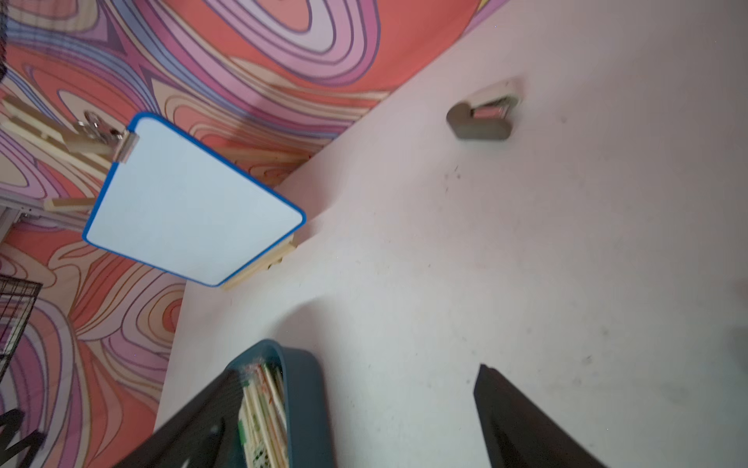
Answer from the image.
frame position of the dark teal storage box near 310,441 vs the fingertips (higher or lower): lower
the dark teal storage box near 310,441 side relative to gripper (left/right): left
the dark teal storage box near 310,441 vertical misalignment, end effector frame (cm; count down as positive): 21.7
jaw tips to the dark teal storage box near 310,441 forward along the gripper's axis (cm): 9.3
